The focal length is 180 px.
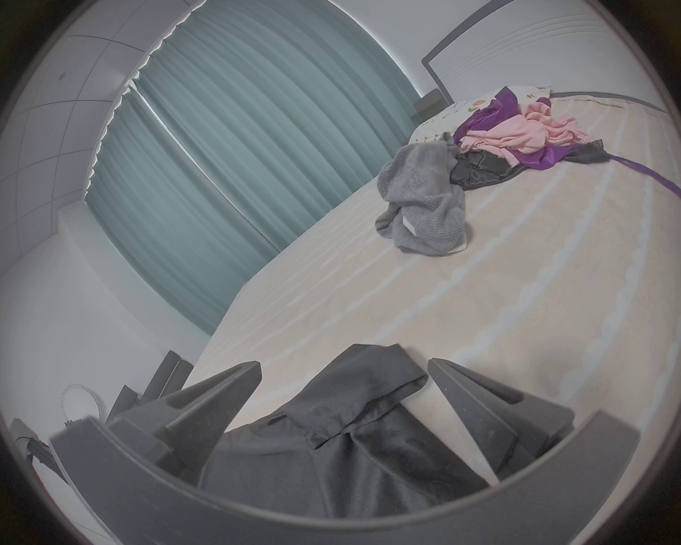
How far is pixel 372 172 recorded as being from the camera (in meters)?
1.29

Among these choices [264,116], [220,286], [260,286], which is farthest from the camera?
[220,286]

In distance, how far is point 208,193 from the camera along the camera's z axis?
1256mm

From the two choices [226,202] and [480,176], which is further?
[226,202]

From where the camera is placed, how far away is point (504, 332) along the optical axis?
0.376 feet

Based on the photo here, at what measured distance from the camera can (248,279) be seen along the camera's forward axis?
1683 mm

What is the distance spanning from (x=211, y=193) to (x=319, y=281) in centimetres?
148.1

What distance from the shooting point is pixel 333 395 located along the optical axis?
0.520 feet

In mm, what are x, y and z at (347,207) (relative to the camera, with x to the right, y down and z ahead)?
(38, -317, 855)

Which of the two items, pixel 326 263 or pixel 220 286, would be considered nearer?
pixel 326 263

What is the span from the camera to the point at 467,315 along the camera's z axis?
0.15 meters

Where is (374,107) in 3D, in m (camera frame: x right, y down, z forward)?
(0.256, -1.228, 1.063)

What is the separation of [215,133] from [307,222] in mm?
1056

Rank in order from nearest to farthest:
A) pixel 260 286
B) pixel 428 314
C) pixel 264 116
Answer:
1. pixel 428 314
2. pixel 260 286
3. pixel 264 116

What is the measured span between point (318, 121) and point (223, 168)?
2.660ft

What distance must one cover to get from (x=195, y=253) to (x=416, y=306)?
1998 millimetres

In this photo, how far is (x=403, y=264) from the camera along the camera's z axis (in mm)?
268

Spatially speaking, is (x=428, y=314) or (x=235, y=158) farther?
(x=235, y=158)

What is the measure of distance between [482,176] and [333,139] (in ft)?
4.06

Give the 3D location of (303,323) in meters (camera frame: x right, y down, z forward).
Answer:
(-0.069, 0.095, 0.335)

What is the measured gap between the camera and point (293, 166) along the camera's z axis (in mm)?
1234

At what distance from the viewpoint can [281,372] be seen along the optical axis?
10.51 inches

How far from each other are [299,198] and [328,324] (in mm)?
1295
